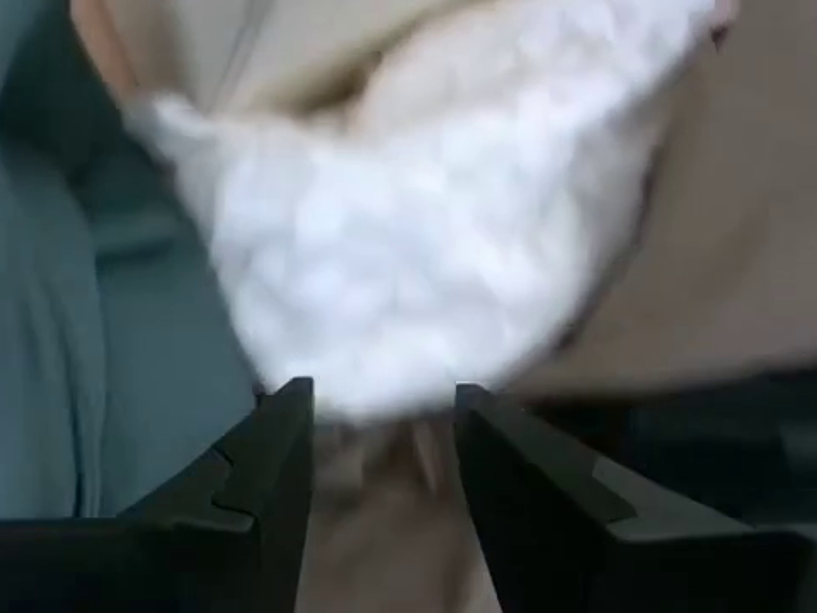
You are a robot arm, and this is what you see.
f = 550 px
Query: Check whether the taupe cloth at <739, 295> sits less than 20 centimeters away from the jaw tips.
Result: Yes
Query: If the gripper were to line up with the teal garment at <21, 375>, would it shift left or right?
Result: Left
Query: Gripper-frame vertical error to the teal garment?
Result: Up: 0.7 centimeters
